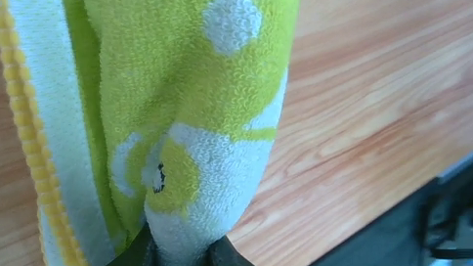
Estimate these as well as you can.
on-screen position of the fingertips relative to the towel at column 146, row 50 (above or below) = Below.
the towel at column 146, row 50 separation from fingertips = 7.5 cm.
